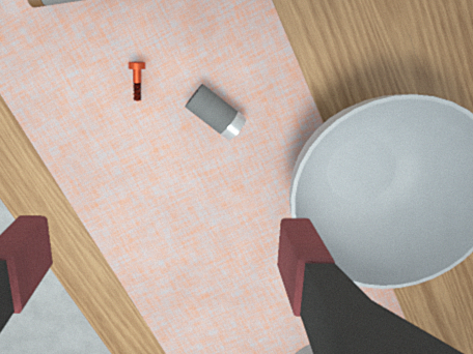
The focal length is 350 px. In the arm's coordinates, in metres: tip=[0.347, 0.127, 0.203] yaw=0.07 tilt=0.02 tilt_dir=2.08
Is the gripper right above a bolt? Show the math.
Bolt: pixel (137, 79)
Where the gripper would land: (190, 108)
Error right in the image ≈ -0.046 m
Error up in the image ≈ 0.023 m
Image right, in the arm's axes = (cos(yaw), sin(yaw)) = (cos(0.07), sin(0.07)) = (0.998, 0.070)
Image up, in the arm's axes = (-sin(yaw), cos(yaw)) = (-0.070, 0.998)
Move = error right × image right + error up × image up = -0.046 × (0.998, 0.070) + 0.023 × (-0.070, 0.998) = (-0.048, 0.020) m
New position = tip + move = (0.347, 0.127) + (-0.048, 0.020) = (0.299, 0.147) m
Distance to move = √((-0.048)² + 0.020²) = 0.052 m
Lined up (within 0.02 m)? 0.052 ≥ 0.02, so no
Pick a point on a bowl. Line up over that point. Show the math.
Bowl: pixel (399, 187)
Where the gripper would land: (190, 108)
Error right in the image ≈ 0.200 m
Error up in the image ≈ -0.078 m
Image right, in the arm's axes = (cos(yaw), sin(yaw)) = (cos(0.07), sin(0.07)) = (0.998, 0.070)
Image up, in the arm's axes = (-sin(yaw), cos(yaw)) = (-0.070, 0.998)
Move = error right × image right + error up × image up = 0.200 × (0.998, 0.070) + (-0.078) × (-0.070, 0.998) = (0.205, -0.064) m
New position = tip + move = (0.347, 0.127) + (0.205, -0.064) = (0.552, 0.063) m
Distance to move = √(0.205² + (-0.064)²) = 0.215 m
Lined up already (within 0.02 m)? 0.215 ≥ 0.02, so no
